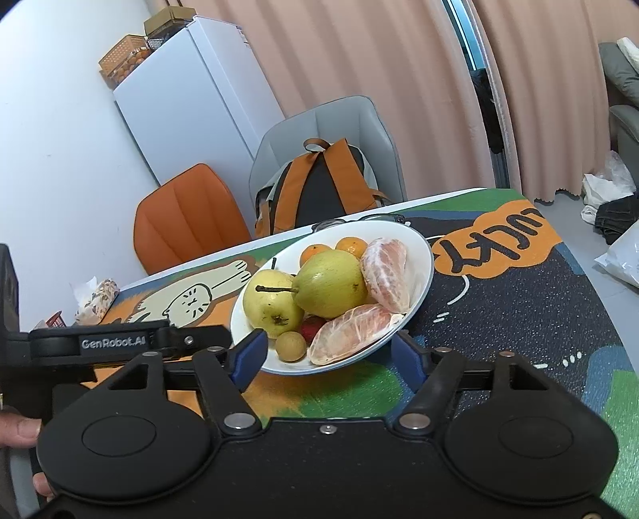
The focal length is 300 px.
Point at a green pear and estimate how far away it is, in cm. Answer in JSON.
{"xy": [332, 284], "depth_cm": 23.4}
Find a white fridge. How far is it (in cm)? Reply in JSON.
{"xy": [192, 100], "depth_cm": 93.5}
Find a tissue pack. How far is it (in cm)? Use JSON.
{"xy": [96, 300], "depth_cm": 57.8}
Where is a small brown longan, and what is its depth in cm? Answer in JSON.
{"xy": [292, 346], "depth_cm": 24.3}
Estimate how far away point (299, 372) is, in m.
0.20
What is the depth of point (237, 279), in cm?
44.6
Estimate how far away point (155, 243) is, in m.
1.05
